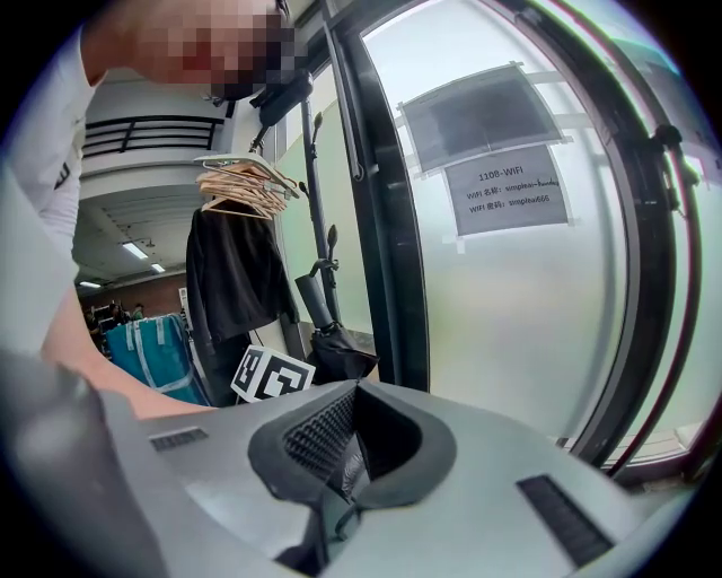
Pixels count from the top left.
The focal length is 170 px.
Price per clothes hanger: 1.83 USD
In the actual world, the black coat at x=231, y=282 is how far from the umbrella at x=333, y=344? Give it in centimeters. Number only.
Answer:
69.9
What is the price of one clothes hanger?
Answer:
One clothes hanger costs 1.83 USD.
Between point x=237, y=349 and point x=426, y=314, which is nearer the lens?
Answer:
point x=426, y=314
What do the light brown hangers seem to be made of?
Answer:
The light brown hangers seem to be made of wood.
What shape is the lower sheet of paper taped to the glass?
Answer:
The lower sheet of paper is rectangular.
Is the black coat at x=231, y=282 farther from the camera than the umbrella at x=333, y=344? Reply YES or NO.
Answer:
YES
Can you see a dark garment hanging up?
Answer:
Yes, you can.
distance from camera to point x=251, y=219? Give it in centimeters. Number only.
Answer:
78.4
